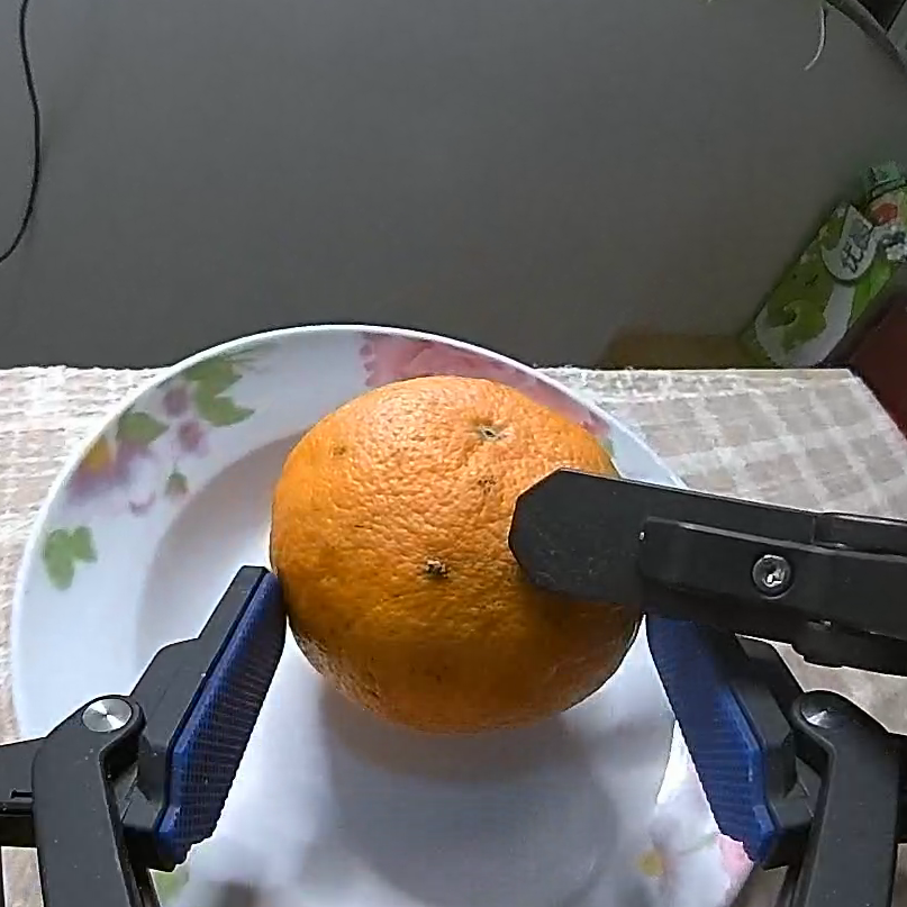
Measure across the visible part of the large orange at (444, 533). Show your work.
Real size ≈ 6.4 cm
Edges: (420, 379), (476, 731)
Size in the image = sqrt((476 - 420)^2 + (731 - 379)^2) = 356 px
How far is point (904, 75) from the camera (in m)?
0.597
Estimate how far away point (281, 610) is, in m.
0.115
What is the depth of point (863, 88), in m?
0.596
